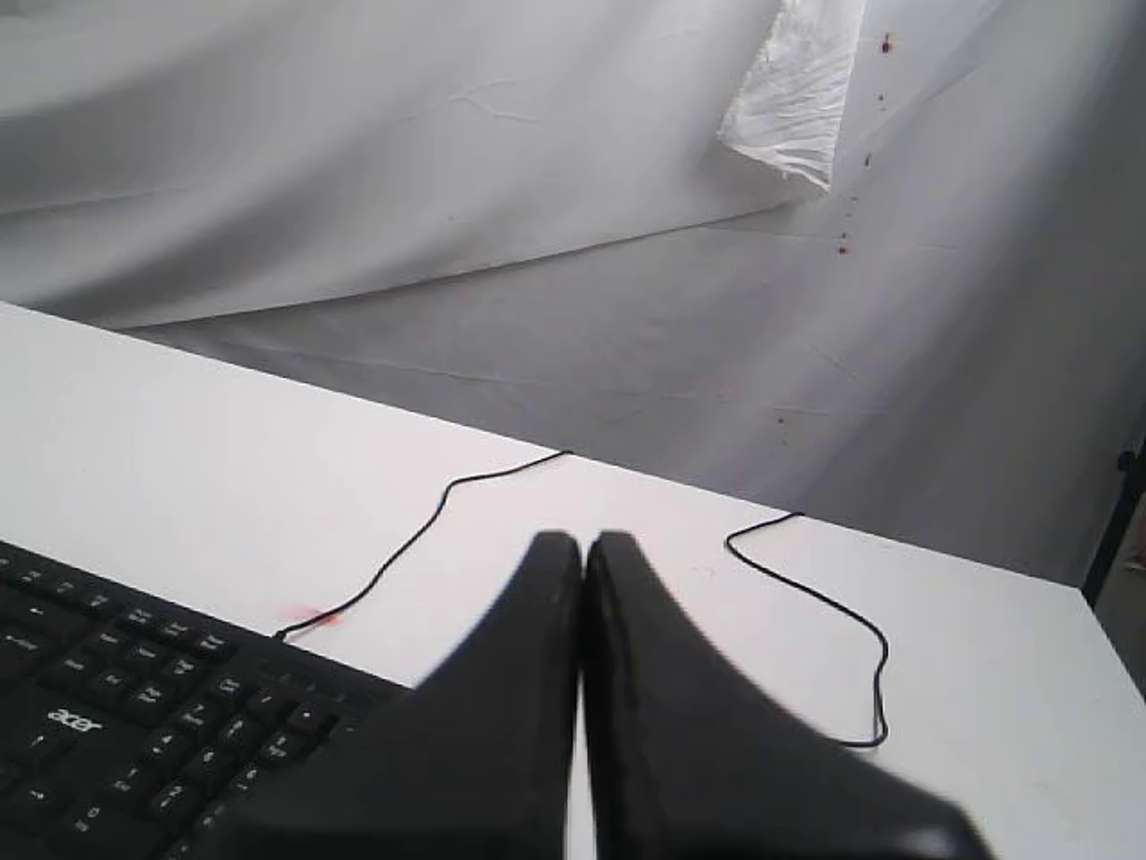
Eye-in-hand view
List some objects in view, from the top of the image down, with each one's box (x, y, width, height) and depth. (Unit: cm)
white plastic sheet: [718, 0, 147, 201], 110.4 cm
black wire: [723, 512, 167, 237], 46.8 cm
black keyboard: [0, 543, 405, 317], 35.5 cm

